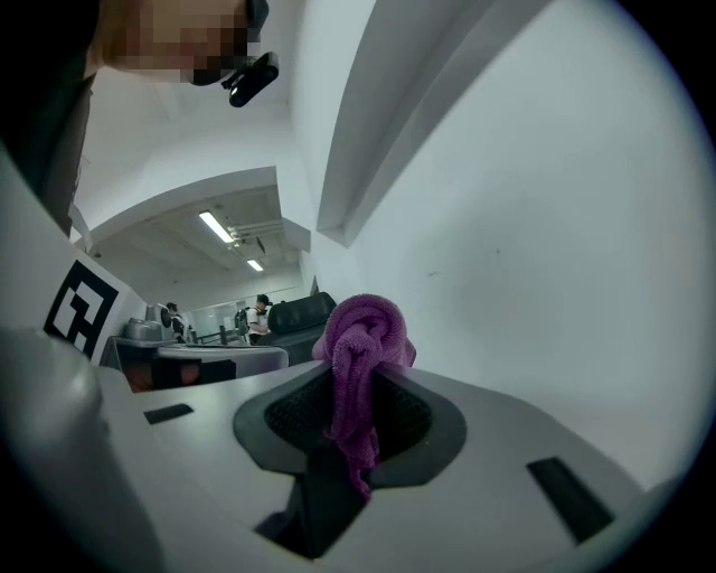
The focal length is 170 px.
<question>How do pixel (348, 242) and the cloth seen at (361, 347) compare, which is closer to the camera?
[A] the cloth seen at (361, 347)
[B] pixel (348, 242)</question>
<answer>A</answer>
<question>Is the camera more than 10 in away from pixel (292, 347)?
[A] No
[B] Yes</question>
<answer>B</answer>
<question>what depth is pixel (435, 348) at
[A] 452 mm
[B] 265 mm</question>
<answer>A</answer>
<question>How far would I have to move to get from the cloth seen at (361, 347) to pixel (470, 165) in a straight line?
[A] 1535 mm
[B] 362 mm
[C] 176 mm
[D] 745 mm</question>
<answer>B</answer>
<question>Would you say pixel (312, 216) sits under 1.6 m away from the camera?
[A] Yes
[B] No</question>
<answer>A</answer>
